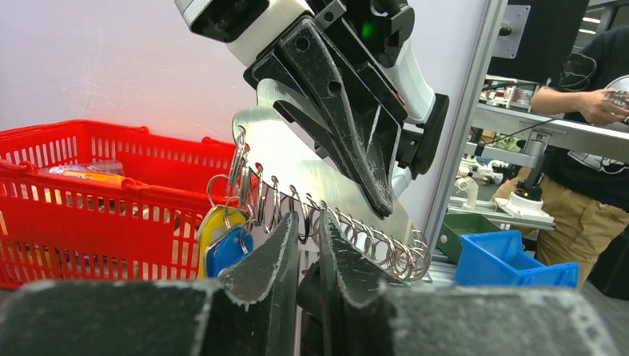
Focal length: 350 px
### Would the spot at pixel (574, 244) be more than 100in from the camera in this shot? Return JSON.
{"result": false}

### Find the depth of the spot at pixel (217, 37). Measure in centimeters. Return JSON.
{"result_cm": 22.2}

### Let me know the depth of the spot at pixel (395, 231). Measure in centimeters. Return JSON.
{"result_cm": 20.6}

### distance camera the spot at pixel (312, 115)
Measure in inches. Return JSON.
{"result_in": 8.4}

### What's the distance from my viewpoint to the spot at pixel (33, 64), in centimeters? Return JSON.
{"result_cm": 71.4}

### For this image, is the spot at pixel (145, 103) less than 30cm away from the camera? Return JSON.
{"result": false}

